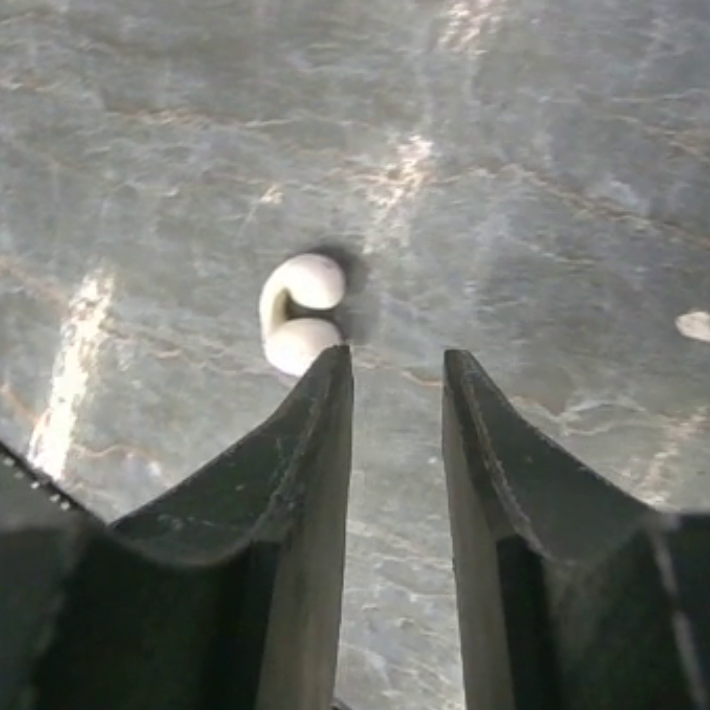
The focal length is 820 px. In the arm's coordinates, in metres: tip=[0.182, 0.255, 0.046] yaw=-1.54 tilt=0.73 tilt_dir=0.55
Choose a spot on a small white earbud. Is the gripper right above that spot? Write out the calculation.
Small white earbud: at (308, 281)
Going straight down, the gripper lands at: (463, 311)
Gap right in the image ≈ -0.033 m
Gap up in the image ≈ 0.006 m
Image right, in the arm's axes = (cos(yaw), sin(yaw)) = (cos(-1.54), sin(-1.54)) = (0.031, -1.000)
Image up, in the arm's axes = (-sin(yaw), cos(yaw)) = (1.000, 0.031)
Move = gap right * image right + gap up * image up = -0.033 * (0.031, -1.000) + 0.006 * (1.000, 0.031) = (0.005, 0.033) m
Goal = tip + move = (0.182, 0.255) + (0.005, 0.033) = (0.187, 0.288) m
Distance to move = sqrt(0.005^2 + 0.033^2) = 0.033 m
Lined up (within 0.02 m)? 0.033 >= 0.02, so no
